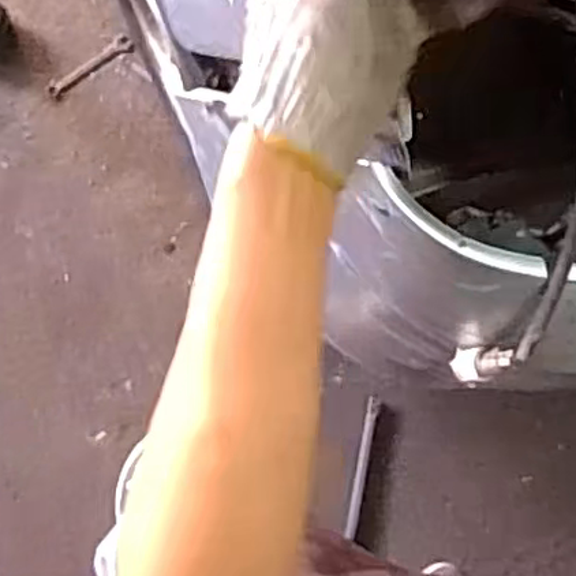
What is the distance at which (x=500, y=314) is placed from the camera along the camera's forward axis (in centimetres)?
60.0

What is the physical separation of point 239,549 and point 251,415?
0.188 feet

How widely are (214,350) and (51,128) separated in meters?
1.326

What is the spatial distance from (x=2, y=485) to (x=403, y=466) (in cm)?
71.6

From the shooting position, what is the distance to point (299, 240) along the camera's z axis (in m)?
0.360

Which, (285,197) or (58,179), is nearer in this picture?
(285,197)

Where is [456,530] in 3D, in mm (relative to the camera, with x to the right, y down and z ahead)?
(291, 419, 1475)

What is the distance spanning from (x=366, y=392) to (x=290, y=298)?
3.761ft

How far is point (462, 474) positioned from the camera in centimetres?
148.3

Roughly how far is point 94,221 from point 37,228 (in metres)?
0.107

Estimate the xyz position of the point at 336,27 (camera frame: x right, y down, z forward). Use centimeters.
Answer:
(1.9, -10.3, 32.8)

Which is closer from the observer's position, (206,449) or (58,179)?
(206,449)

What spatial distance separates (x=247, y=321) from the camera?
354 mm

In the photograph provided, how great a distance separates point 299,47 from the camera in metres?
0.330

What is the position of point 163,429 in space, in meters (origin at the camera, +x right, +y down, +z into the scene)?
(-0.055, 0.062, 0.370)

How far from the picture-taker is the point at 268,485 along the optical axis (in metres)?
0.368

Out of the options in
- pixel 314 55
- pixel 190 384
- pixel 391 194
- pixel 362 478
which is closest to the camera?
pixel 314 55

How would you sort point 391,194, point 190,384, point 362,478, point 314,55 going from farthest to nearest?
point 362,478
point 391,194
point 190,384
point 314,55

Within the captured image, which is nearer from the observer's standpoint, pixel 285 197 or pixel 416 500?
pixel 285 197

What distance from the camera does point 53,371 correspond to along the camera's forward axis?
1.518 meters

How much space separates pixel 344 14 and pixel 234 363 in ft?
0.490

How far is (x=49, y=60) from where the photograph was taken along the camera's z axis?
158.2 centimetres

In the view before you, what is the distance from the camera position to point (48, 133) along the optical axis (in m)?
1.568
